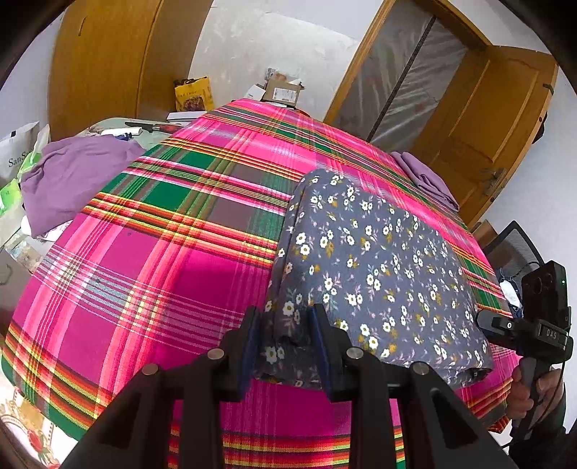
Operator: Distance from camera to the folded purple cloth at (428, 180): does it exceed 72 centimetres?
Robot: no
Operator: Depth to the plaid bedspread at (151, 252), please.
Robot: The camera is 13.7 centimetres from the plaid bedspread at (151, 252).
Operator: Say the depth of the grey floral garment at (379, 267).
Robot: 16.2 centimetres.
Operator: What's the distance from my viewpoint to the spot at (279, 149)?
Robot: It's about 31.9 centimetres away.
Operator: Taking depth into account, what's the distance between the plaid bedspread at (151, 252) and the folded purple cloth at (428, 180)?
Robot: 67.6 centimetres
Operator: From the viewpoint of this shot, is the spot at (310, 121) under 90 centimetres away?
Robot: yes
